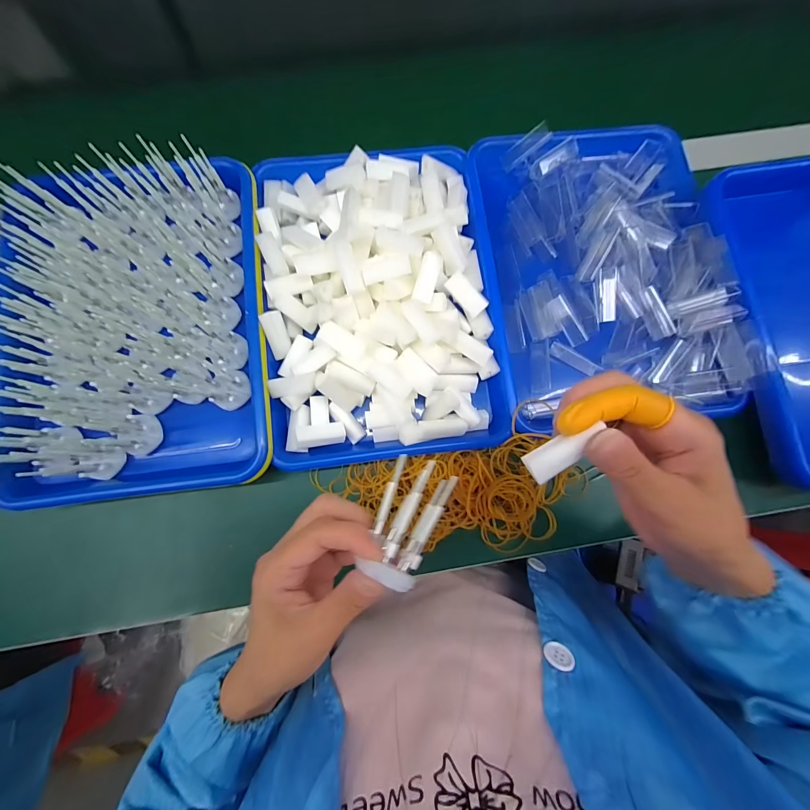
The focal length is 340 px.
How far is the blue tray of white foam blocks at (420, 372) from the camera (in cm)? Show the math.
Opposite edges: (357, 149), (357, 463)
True size: about 32.0 cm
Size in the image = 463 - 149 = 314 px
Depth = focal length * true size / size in the image = 340 * 32.0 / 314 = 34.6 cm
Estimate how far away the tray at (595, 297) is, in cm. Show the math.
Opposite edges: (500, 137), (548, 433)
True size: about 31.9 cm
Size in the image = sqrt((548 - 500)^2 + (433 - 137)^2) = 300 px
Depth = focal length * true size / size in the image = 340 * 31.9 / 300 = 36.2 cm
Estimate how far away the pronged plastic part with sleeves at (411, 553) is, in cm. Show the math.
Opposite edges: (432, 459), (379, 584)
True size: about 8.1 cm
Size in the image = sqrt((432 - 379)^2 + (584 - 459)^2) = 136 px
Depth = focal length * true size / size in the image = 340 * 8.1 / 136 = 20.2 cm
